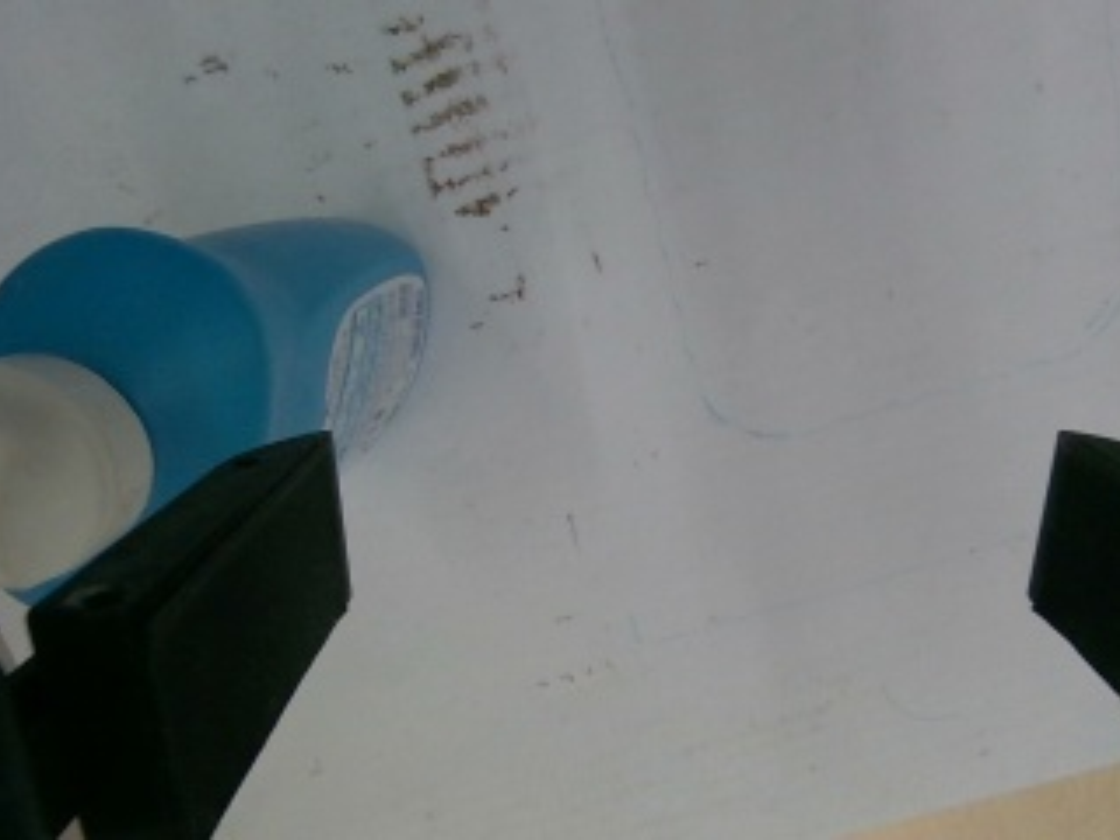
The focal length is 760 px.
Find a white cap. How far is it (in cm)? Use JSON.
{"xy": [15, 446], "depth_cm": 10.4}
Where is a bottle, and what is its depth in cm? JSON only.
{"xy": [162, 351], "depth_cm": 12.9}
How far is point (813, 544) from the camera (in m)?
0.32
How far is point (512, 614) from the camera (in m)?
0.32
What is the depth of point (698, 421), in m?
0.30
